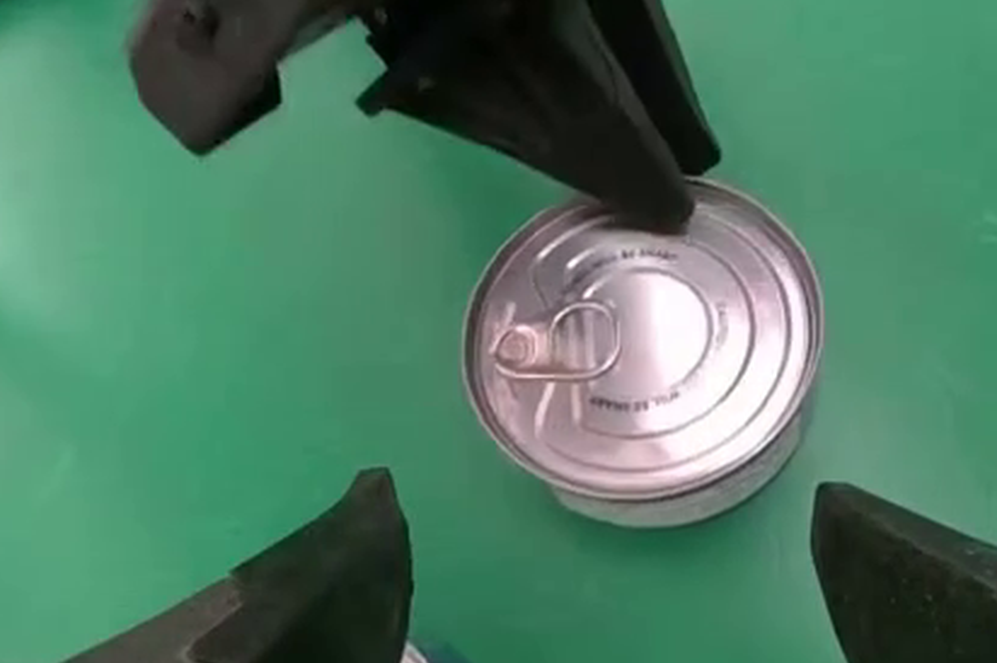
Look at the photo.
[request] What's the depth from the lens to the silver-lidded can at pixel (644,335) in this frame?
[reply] 17.8 cm
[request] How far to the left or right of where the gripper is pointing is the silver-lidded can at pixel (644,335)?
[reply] right by 1.2 cm
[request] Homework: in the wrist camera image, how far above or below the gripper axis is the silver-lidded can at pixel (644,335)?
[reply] up by 0.2 cm
